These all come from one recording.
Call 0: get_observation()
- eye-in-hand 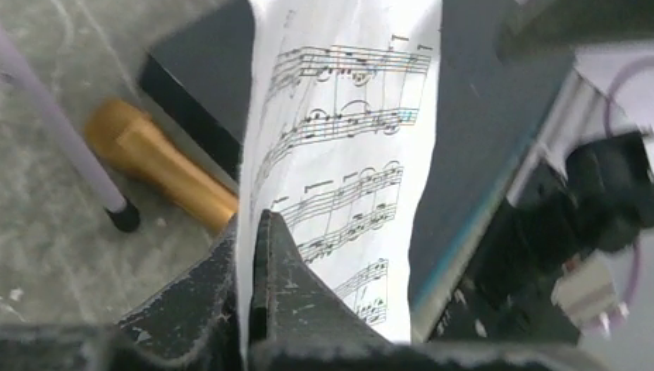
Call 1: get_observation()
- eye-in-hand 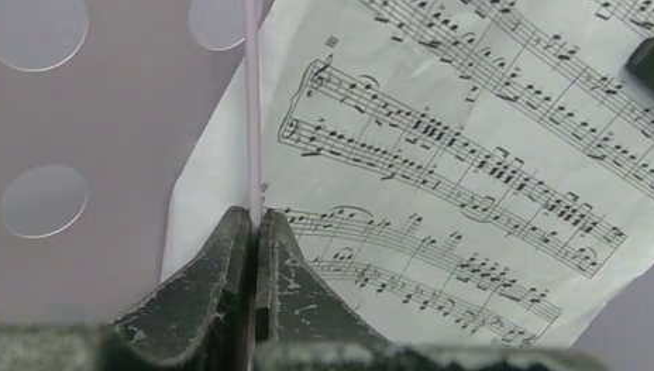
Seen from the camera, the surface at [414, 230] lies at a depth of 0.22 metres.
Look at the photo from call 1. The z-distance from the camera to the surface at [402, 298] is 0.24 metres.
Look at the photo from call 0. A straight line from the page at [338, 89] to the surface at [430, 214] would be 0.37 metres long.
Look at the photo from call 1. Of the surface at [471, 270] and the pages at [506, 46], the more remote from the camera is the surface at [471, 270].
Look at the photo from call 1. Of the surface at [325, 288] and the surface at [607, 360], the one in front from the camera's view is the surface at [325, 288].
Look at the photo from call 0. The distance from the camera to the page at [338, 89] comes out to 0.17 metres.
